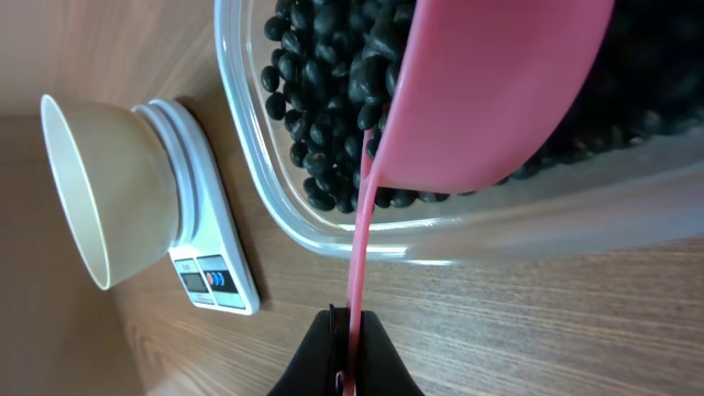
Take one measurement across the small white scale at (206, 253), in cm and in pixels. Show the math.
Real size ≈ 21.2 cm
Opposite edges: (157, 99), (225, 311)
Apparent size = √((225 − 157)² + (311 − 99)²) = 223 px
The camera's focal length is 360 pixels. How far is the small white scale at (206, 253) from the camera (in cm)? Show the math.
Distance from the camera = focal length × real size ÷ apparent size = 360 × 21.2 ÷ 223 = 34.2 cm
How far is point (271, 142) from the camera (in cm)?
14.4
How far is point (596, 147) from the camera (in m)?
0.087
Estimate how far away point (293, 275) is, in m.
0.283
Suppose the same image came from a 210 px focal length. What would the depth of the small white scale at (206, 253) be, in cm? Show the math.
Distance from the camera = focal length × real size ÷ apparent size = 210 × 21.2 ÷ 223 = 20.0 cm
